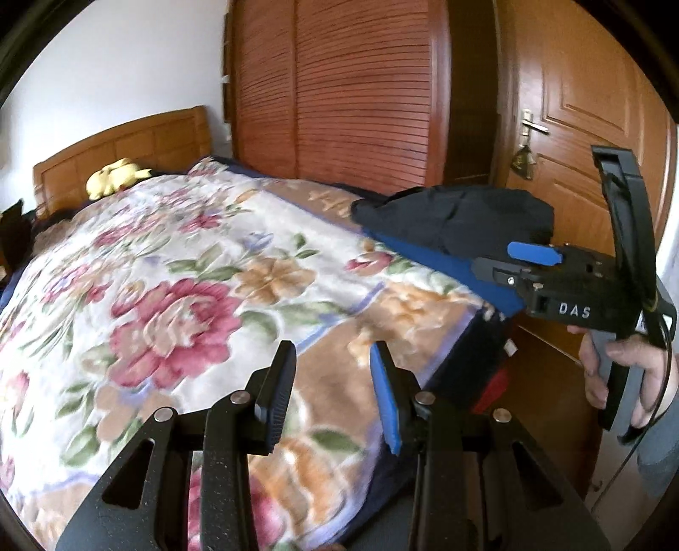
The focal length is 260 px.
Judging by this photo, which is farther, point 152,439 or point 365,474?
point 365,474

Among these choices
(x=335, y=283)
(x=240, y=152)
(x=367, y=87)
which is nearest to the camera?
(x=335, y=283)

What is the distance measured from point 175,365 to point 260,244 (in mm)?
343

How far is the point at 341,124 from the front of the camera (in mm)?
795

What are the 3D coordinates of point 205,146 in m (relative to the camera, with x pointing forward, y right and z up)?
(1.499, -0.890, 0.970)

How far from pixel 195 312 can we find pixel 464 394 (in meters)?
0.409

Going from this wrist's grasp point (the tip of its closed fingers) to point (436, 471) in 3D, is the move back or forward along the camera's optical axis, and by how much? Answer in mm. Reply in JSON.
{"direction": "back", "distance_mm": 79}

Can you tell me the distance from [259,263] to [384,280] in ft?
0.813

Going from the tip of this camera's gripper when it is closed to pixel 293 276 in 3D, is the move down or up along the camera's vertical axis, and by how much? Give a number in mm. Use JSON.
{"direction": "up", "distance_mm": 49}

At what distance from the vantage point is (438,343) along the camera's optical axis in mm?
298

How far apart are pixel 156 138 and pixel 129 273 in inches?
54.54

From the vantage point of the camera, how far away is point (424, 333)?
31.8 cm

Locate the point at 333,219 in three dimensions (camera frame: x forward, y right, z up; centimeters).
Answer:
(60.8, 0.4, 15.2)

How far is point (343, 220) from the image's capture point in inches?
23.81

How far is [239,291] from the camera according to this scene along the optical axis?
438mm

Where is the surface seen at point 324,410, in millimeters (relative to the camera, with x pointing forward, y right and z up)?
(258, -8, -137)

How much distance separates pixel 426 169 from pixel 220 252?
57.9 cm

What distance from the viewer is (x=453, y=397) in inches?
9.14

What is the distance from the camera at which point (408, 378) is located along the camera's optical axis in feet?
0.313

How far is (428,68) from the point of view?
1.574 feet

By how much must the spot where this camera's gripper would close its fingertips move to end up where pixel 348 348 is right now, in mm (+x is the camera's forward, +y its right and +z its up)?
(201, 22, -49)

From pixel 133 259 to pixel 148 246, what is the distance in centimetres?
6.8

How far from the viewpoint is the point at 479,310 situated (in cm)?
33.1

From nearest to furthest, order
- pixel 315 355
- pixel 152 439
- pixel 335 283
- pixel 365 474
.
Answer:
pixel 152 439 < pixel 365 474 < pixel 315 355 < pixel 335 283

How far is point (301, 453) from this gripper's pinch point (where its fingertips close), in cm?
15.9

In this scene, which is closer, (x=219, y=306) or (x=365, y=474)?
(x=365, y=474)

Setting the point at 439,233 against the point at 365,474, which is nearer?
the point at 365,474
